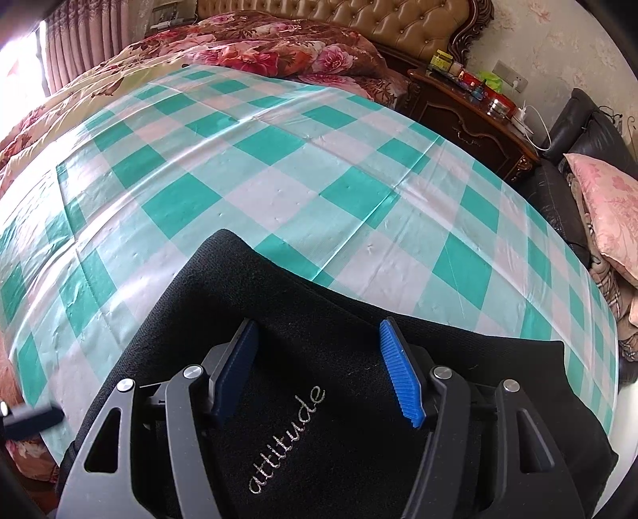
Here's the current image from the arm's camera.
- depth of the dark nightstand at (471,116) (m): 0.624
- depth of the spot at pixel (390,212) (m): 0.207
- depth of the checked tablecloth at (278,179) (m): 0.207
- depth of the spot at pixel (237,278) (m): 0.117
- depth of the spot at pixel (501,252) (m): 0.213
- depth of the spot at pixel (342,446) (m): 0.091
